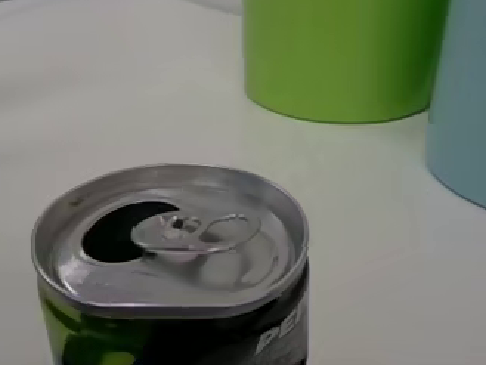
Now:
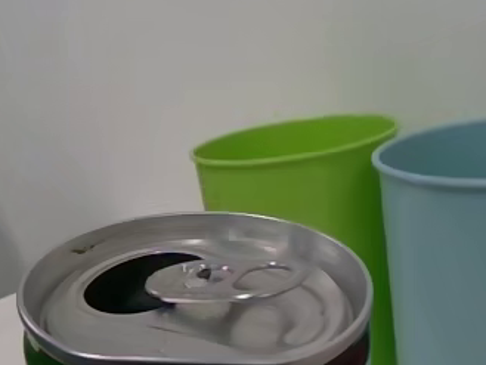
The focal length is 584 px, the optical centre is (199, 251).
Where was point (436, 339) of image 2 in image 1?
out of view
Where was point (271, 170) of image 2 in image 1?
out of view
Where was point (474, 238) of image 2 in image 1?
out of view
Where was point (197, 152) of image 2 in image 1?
out of view
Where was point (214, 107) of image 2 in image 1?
out of view
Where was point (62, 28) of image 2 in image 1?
out of view
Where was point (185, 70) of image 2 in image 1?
out of view
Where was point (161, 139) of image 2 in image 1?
out of view
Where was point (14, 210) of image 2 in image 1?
out of view
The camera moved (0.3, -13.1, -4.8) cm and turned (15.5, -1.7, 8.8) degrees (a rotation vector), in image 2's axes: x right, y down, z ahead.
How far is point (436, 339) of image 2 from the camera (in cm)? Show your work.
In image 1: out of view, so can't triangulate
Depth by eye ≈ 31.8 cm
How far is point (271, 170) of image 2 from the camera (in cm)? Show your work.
In image 1: out of view, so can't triangulate
Depth by eye ≈ 38.8 cm
